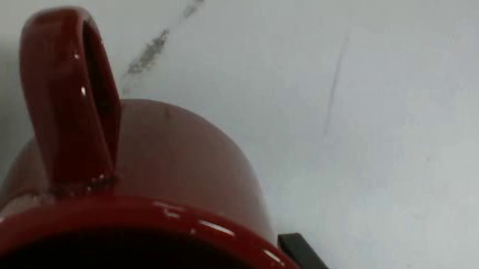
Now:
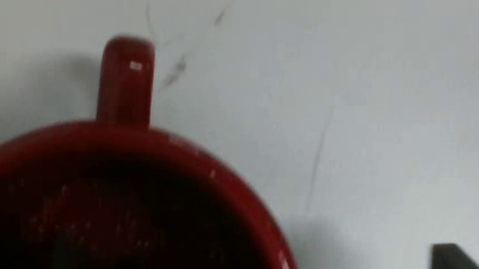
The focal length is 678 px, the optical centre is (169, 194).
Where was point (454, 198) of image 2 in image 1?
[470, 121]
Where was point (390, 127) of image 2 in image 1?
[406, 52]
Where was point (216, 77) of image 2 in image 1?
[233, 7]
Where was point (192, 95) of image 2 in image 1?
[210, 26]
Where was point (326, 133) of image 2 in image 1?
[342, 60]
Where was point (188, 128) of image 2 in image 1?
[207, 59]
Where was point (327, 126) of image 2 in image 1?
[344, 53]
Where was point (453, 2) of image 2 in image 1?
out of view
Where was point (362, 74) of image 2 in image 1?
[378, 0]
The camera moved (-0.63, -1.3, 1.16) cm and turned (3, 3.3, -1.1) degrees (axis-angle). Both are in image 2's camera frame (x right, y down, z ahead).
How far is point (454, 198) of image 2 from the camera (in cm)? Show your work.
In image 1: (470, 121)
Lens distortion: small
Without the rotation = (470, 121) rotated by (-3, -3.3, 1.1) degrees = (424, 163)
Parallax in y = 163 - 198 = -35 px
Pixels from centre = 163 - 194 = -31 px
Depth = (focal length * move down - pixels from centre * move ahead) / parallax = (678 * (-1.3) - (-31) * 1.16) / (-35) = (-881.4 - (-35.96)) / (-35) = -845.44 / (-35) = 24.2 cm
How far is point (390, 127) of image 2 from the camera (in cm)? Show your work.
In image 1: (406, 52)
Lens distortion: small
Without the rotation = (406, 52) rotated by (-3, -3.3, 1.1) degrees = (363, 95)
Parallax in y = 95 - 127 = -32 px
Pixels from centre = 95 - 194 = -99 px
Depth = (focal length * move down - pixels from centre * move ahead) / parallax = (678 * (-1.3) - (-99) * 1.16) / (-32) = (-881.4 - (-114.84)) / (-32) = -766.56 / (-32) = 24.0 cm
